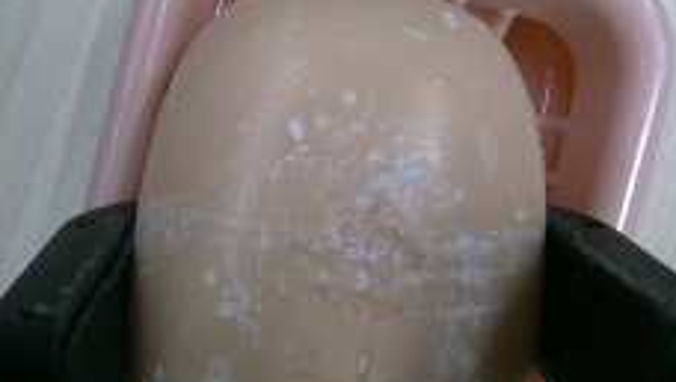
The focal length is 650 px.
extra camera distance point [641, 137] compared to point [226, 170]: 4 centimetres
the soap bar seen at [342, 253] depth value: 8 centimetres
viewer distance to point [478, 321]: 8 centimetres
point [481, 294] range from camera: 8 centimetres
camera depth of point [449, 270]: 8 centimetres
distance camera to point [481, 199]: 8 centimetres
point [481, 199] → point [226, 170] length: 3 centimetres
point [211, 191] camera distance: 8 centimetres
